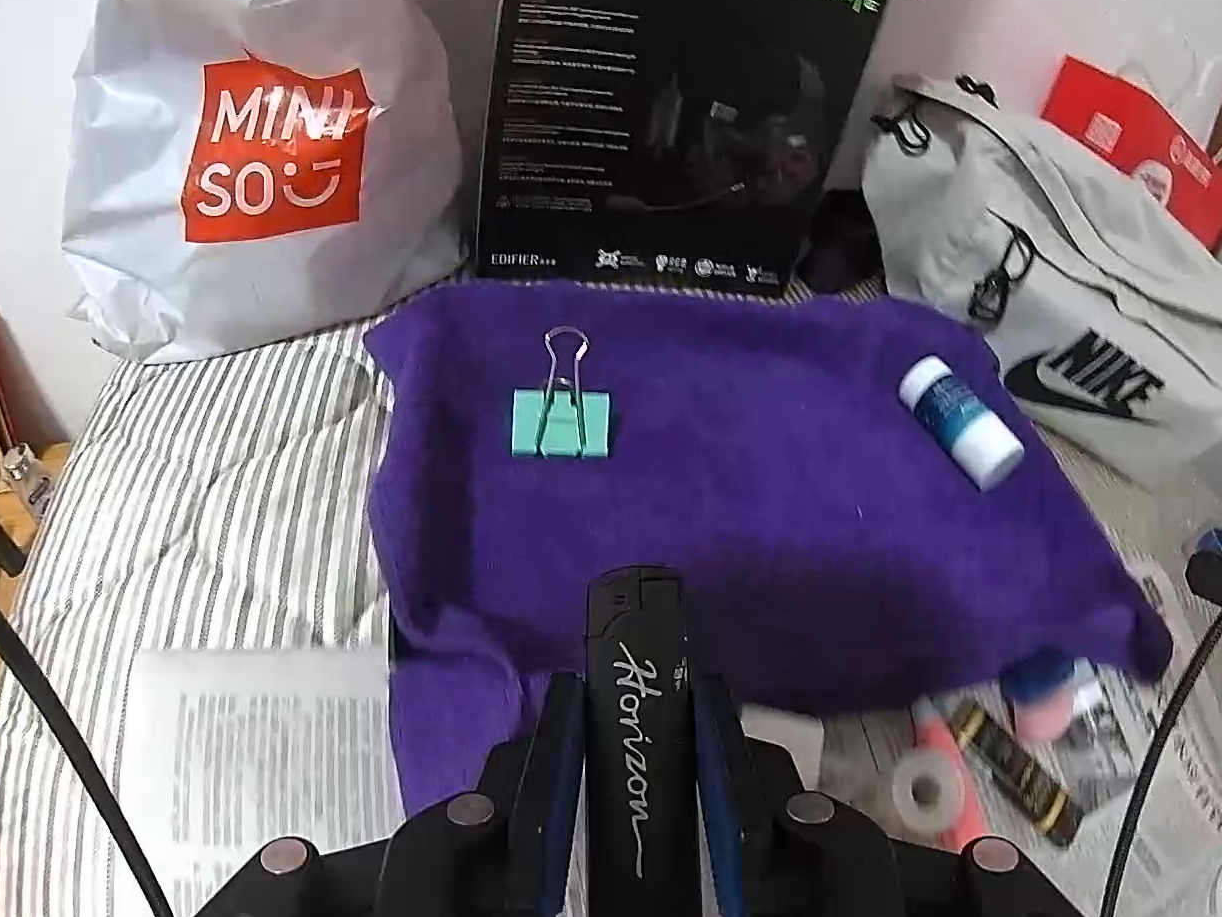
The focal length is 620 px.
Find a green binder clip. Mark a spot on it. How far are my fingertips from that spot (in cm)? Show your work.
Where the fingertips would meet: pixel (635, 696), depth ≈ 13.1 cm
Green binder clip: pixel (559, 421), depth ≈ 25.7 cm
Ahead = object depth − fingertip depth = 25.7 − 13.1 = 12.6 cm
Right of the fingertips ≈ -3.2 cm
Down from the fingertips ≈ -8.4 cm
Total distance = √(ahead² + right² + down²) = √(12.6² + (-3.2)² + (-8.4)²) = 15.5 cm
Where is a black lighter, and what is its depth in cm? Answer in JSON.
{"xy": [637, 673], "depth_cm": 11.8}
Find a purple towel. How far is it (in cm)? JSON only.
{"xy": [843, 560], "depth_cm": 25.5}
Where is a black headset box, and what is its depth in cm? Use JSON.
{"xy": [676, 73], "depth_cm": 26.1}
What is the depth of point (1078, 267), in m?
0.298
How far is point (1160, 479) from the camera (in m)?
0.357
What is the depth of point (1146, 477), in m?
0.361
